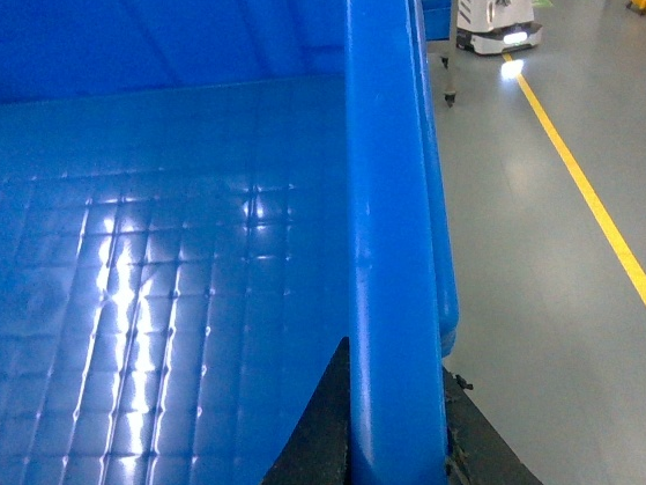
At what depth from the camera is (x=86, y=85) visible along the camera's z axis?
13.34 inches

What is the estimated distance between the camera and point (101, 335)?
0.261 metres

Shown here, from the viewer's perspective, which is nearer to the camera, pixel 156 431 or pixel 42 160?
pixel 156 431

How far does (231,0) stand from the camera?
0.896ft

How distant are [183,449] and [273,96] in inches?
8.74

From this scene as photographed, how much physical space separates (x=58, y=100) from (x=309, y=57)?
194 millimetres

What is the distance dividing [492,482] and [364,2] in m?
0.106

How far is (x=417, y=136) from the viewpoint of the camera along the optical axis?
96mm

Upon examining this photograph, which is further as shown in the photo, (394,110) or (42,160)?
(42,160)

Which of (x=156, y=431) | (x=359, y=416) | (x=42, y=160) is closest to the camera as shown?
(x=359, y=416)

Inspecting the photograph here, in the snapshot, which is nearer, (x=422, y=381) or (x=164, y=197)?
(x=422, y=381)

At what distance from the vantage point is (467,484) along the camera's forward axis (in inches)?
2.49

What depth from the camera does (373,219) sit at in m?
0.089

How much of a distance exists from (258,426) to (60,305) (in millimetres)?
139

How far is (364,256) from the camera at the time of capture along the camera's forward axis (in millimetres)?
86

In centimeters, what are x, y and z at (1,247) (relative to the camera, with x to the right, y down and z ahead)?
(-21.1, 0.3, 31.0)

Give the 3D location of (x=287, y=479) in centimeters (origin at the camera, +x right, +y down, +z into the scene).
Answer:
(-0.5, 3.3, 6.4)

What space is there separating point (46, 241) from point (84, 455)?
136 millimetres

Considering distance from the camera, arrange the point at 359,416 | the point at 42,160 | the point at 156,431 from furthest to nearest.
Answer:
the point at 42,160, the point at 156,431, the point at 359,416

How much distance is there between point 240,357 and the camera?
24.7 cm

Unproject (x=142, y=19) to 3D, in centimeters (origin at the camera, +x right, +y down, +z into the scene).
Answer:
(-11.2, -13.8, 28.9)

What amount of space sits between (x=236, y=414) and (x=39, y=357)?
0.124 metres

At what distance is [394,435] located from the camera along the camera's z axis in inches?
2.77
